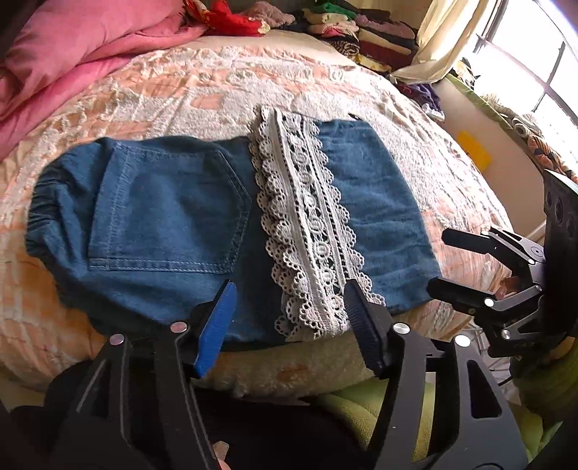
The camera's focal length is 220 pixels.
**Question:** Check: the surface at column 334, row 92 nearer than 20 centimetres to camera?
**Answer:** No.

**Question:** Along the viewing direction, how far away is the surface at column 173, row 192, in cm? No need to be exact.
**Answer:** 15 centimetres.

**Question:** What is the depth value of the surface at column 163, row 231, in cm? No need to be exact.
**Answer:** 13 centimetres.

**Question:** The surface at column 220, row 70 is how far from the camera, in cm? No need to be exact.
**Answer:** 31 centimetres.

